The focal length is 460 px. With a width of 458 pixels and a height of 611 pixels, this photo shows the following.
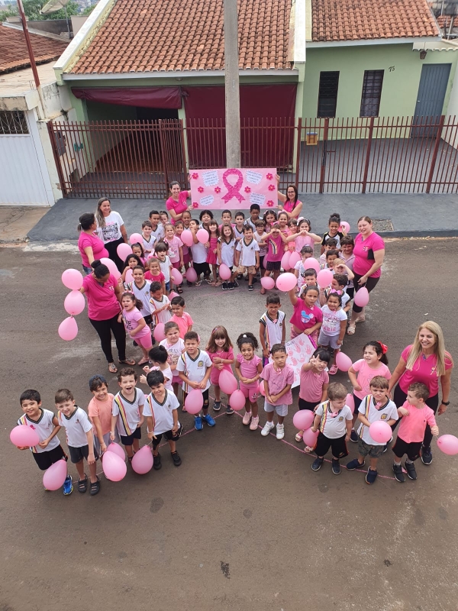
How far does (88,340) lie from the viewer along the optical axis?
6668 mm

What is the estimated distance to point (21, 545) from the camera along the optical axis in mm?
3832

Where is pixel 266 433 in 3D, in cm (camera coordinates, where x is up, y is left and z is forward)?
(-136, -40, 482)

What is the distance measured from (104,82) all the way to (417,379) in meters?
12.1

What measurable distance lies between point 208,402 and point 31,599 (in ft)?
7.59

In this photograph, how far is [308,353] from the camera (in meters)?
5.25

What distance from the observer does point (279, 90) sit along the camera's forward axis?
12.6 metres

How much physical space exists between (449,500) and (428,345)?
55.7 inches

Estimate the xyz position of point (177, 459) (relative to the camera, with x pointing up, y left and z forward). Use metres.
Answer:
(-1.53, 0.51, 4.54)

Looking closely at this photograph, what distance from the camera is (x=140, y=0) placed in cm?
1468

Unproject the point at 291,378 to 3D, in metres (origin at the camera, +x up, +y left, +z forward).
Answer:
(-0.71, -0.61, 4.44)

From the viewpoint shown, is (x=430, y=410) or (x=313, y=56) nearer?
(x=430, y=410)

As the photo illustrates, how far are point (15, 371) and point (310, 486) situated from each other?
13.4 feet

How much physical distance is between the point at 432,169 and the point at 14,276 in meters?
9.65

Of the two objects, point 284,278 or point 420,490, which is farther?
point 284,278

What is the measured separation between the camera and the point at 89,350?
643cm

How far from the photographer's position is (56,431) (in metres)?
4.00

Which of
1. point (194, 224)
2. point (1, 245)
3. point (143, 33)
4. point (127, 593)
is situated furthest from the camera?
point (143, 33)

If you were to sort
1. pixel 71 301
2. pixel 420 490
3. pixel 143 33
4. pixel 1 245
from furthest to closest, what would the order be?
1. pixel 143 33
2. pixel 1 245
3. pixel 71 301
4. pixel 420 490

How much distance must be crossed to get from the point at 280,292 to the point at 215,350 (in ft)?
10.3

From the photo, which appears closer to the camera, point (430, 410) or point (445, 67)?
point (430, 410)

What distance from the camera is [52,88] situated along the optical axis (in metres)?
11.9

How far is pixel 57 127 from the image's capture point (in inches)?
457
